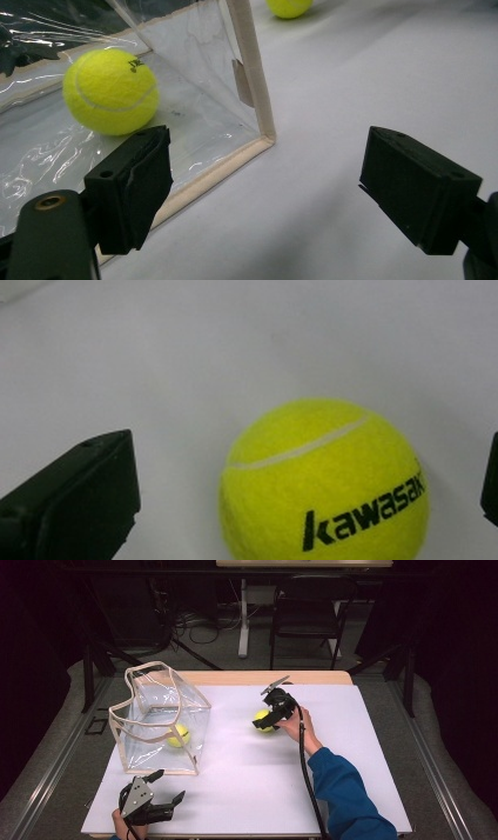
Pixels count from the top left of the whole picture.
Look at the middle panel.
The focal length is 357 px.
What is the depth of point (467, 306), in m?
0.18
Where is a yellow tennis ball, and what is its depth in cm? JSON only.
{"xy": [325, 501], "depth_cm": 8.7}
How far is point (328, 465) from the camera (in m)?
0.09
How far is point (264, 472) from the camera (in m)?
0.09
